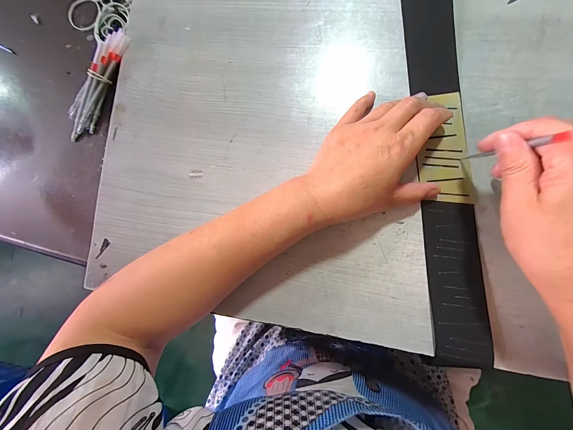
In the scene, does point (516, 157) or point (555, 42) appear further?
point (555, 42)

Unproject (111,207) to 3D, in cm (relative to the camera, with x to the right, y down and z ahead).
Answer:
(-20.7, -0.9, 28.9)

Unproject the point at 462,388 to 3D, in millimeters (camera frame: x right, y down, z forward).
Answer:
(289, 286, 399)

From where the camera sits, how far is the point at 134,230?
28.7cm

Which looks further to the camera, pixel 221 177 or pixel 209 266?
pixel 221 177

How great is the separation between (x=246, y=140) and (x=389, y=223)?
0.183 m

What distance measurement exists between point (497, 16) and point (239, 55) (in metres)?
0.279

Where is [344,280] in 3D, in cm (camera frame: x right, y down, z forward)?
(6.1, 6.9, 25.6)

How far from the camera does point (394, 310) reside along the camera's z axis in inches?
9.68

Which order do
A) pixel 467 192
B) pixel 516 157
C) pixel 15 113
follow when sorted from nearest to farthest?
1. pixel 516 157
2. pixel 467 192
3. pixel 15 113

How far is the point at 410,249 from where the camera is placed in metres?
0.251

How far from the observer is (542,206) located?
6.42 inches

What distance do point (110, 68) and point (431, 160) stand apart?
1.269 feet

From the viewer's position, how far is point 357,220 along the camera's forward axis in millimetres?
262

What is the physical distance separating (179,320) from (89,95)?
11.22 inches

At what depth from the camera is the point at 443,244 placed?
24.6 centimetres

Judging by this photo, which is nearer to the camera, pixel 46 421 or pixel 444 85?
pixel 46 421

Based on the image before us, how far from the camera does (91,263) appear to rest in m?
0.289

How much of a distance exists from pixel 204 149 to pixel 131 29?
17.9 cm

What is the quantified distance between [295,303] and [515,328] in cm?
21.0

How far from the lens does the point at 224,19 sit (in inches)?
11.40

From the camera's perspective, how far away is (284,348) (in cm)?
37.4

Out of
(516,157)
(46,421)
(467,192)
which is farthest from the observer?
(467,192)
